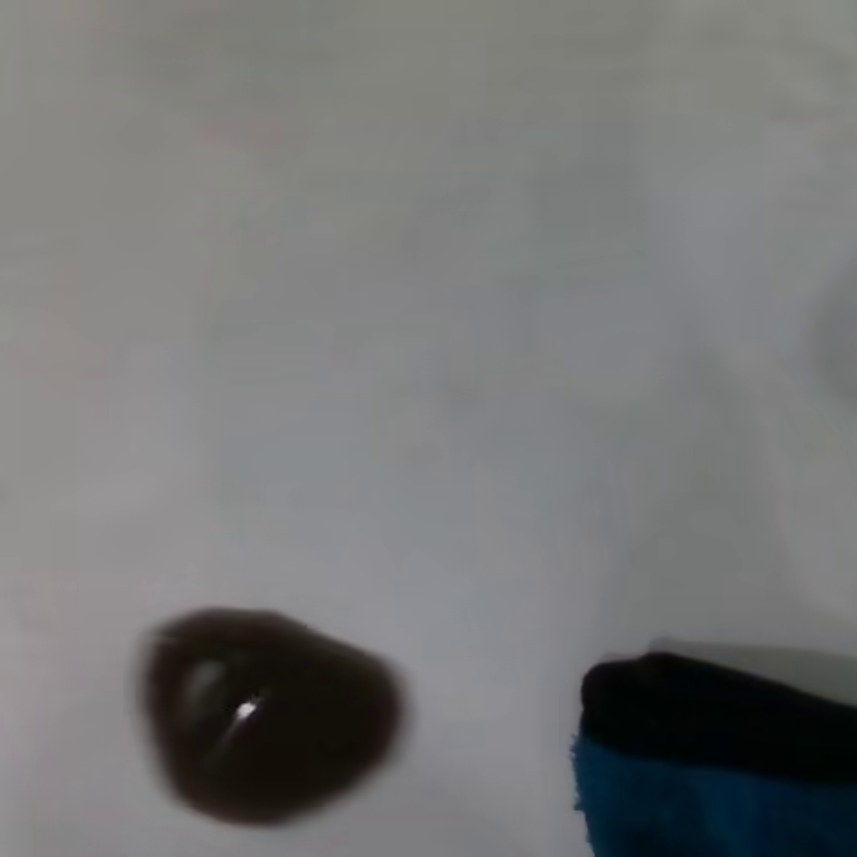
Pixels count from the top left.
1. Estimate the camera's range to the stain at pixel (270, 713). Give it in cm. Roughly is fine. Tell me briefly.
Relative to the camera, the stain at pixel (270, 713) sits at a depth of 20 centimetres.
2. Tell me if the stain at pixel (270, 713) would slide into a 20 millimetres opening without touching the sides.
Nope.
